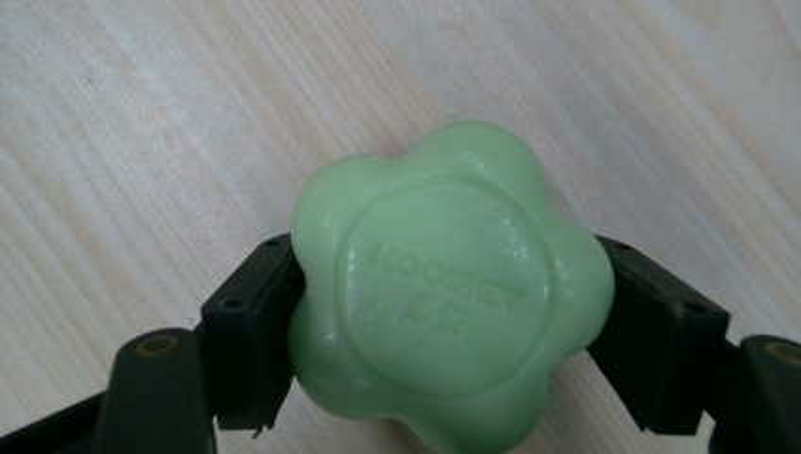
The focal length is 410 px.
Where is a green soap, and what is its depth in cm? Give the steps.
Pixel: (460, 282)
Edges: (307, 283), (613, 289)
Apparent size = √((613 − 307)² + (289 − 283)²) = 306 px
Actual size ≈ 5.5 cm
Distance = focal length × actual size / apparent size = 410 × 5.5 / 306 = 7.4 cm
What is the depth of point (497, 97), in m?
0.109
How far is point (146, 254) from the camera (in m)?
0.108
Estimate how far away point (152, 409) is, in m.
0.051
